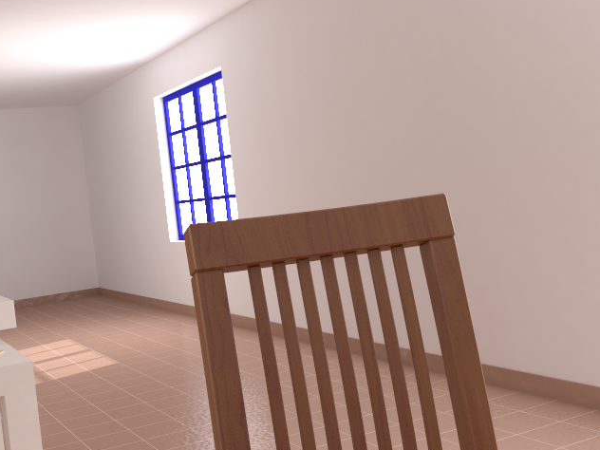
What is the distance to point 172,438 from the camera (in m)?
3.94

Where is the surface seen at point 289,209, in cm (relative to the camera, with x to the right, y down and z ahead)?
(-8, -11, 600)

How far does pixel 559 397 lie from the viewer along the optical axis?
152 inches

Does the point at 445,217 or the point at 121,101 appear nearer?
the point at 445,217

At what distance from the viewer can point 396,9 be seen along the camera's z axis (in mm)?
4598

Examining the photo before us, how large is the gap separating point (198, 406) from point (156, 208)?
436 centimetres

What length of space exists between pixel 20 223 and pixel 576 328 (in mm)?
8280

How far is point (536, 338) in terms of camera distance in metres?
3.97

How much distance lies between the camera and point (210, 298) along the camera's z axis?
37.5 inches

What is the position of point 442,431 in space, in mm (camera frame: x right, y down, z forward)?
(602, 870, 3602)

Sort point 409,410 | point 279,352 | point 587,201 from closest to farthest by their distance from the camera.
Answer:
point 409,410 → point 587,201 → point 279,352

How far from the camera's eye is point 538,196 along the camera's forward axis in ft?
12.6

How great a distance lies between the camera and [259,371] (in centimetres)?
518

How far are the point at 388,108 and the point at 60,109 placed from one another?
7.05 meters

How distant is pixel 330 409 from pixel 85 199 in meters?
10.3

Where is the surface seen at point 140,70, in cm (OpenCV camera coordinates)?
(-164, -158, 852)

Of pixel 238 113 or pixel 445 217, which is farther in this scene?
pixel 238 113

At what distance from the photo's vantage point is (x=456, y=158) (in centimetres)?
431

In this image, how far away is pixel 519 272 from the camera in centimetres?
401

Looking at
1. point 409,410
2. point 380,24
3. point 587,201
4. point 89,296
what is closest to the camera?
point 409,410

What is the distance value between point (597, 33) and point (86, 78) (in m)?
6.41

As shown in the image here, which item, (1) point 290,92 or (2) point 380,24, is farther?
(1) point 290,92

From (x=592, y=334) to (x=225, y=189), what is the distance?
161 inches
